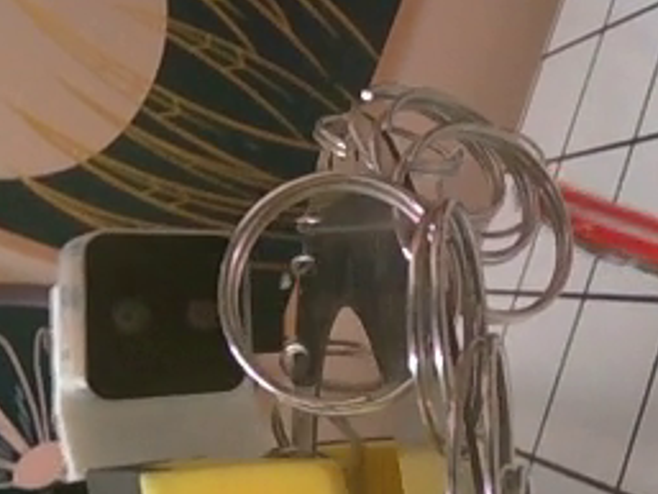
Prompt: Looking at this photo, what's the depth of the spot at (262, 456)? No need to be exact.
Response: around 0.19 metres

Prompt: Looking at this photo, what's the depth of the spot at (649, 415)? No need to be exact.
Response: around 0.48 metres

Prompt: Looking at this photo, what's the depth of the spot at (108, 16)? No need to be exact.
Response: around 0.82 metres

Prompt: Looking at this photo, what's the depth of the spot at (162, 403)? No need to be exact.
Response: around 0.19 metres

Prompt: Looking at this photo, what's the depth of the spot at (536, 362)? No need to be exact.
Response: around 0.62 metres

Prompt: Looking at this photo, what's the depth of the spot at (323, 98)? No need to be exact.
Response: around 0.85 metres

